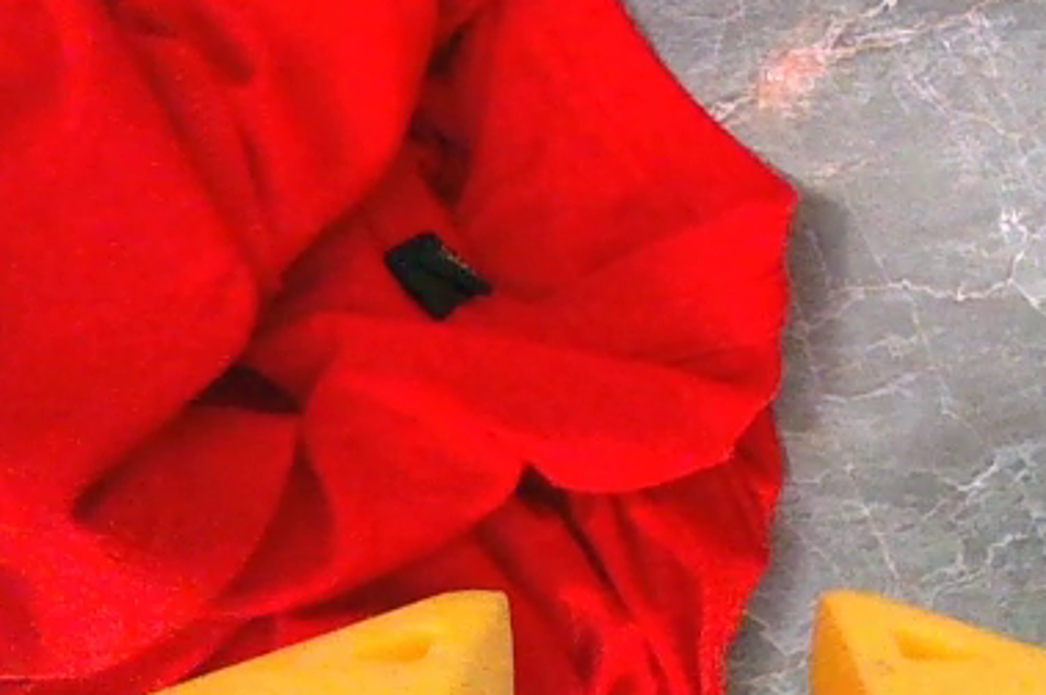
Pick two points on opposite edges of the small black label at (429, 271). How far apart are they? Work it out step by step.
True size ≈ 1.7 cm
Opposite edges: (401, 243), (461, 304)
Size in pixels = √((461 − 401)² + (304 − 243)²) = 86 px
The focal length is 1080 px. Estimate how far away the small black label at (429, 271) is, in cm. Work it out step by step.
Distance from the camera = focal length × true size ÷ size in pixels = 1080 × 1.7 ÷ 86 = 21.3 cm
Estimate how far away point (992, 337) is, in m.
0.197
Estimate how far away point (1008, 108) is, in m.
0.198
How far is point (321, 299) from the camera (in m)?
0.190
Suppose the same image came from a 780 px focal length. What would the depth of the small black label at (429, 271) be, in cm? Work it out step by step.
Distance from the camera = focal length × true size ÷ size in pixels = 780 × 1.7 ÷ 86 = 15.4 cm
